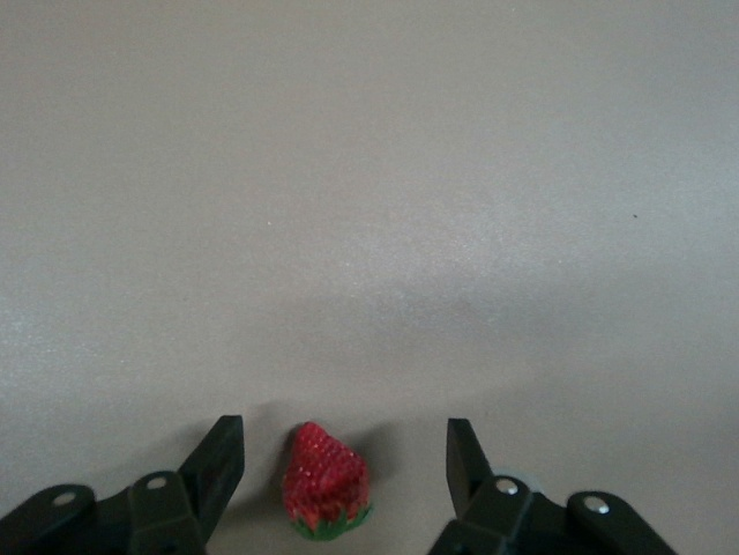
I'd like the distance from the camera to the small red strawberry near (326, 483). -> That's 14.7 centimeters.
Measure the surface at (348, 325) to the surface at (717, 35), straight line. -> About 27.5 centimeters, straight-line.
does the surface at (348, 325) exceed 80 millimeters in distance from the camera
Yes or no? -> yes
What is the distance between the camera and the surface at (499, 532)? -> The camera is 8.8 centimeters from the surface at (499, 532).
